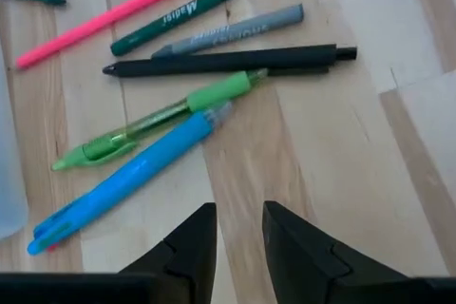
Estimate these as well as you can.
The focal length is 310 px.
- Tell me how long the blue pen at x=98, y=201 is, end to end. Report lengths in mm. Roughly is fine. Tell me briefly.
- Estimated 147 millimeters.
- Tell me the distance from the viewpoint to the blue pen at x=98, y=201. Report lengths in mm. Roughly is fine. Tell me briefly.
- 171 millimeters or so.
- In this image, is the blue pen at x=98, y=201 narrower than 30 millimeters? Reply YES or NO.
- YES
